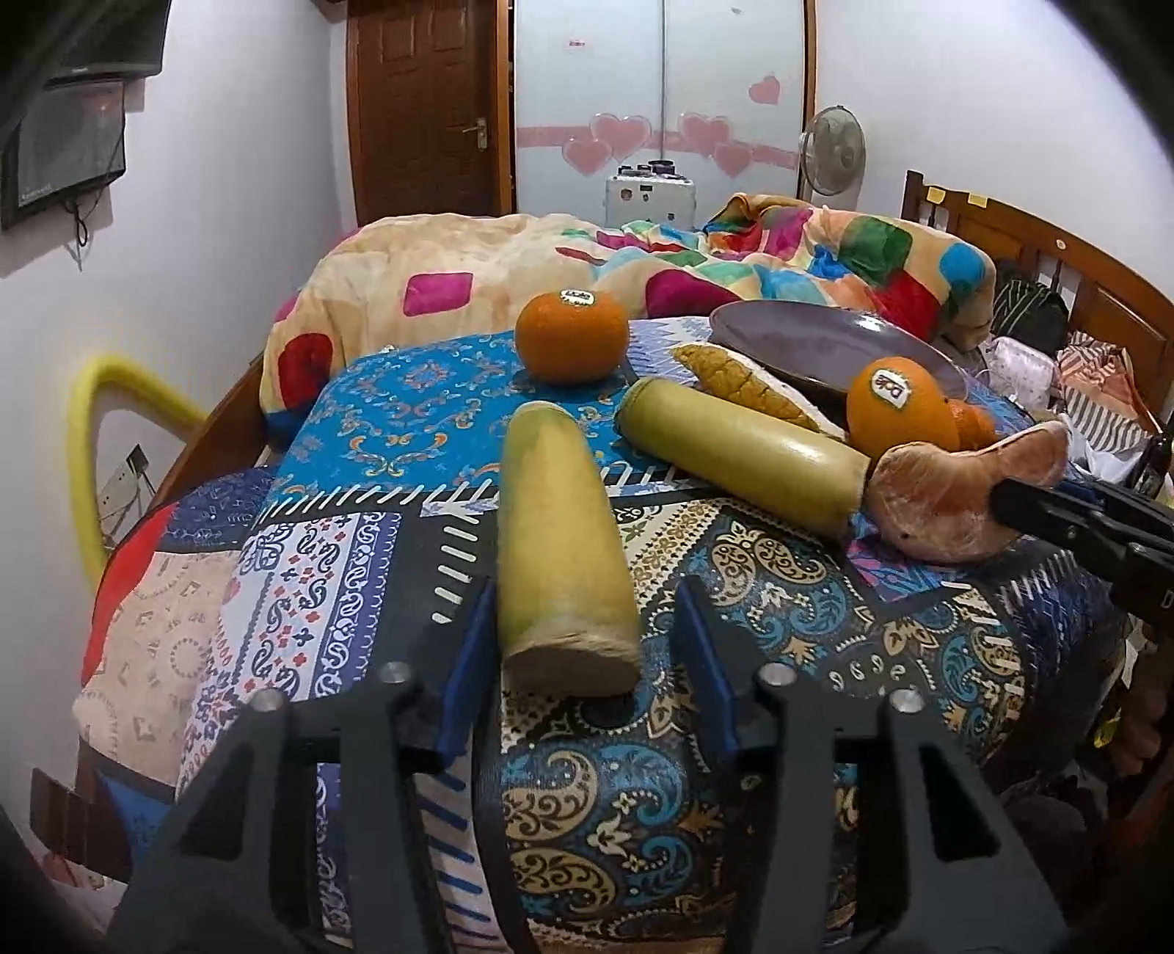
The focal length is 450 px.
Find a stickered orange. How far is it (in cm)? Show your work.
Location: (572, 337)
Edges: (514, 337), (629, 337)
Size in the image = 629 - 514 = 115 px
True size ≈ 6.4 cm
Depth = focal length · true size / size in the image = 450 · 6.4 / 115 = 25.0 cm
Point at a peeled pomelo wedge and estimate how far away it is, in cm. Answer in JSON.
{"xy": [944, 499], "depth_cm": 13.0}
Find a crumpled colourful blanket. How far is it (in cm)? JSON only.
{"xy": [807, 249], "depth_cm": 77.2}
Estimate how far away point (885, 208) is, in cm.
135.0
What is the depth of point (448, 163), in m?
2.031
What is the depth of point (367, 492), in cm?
18.1
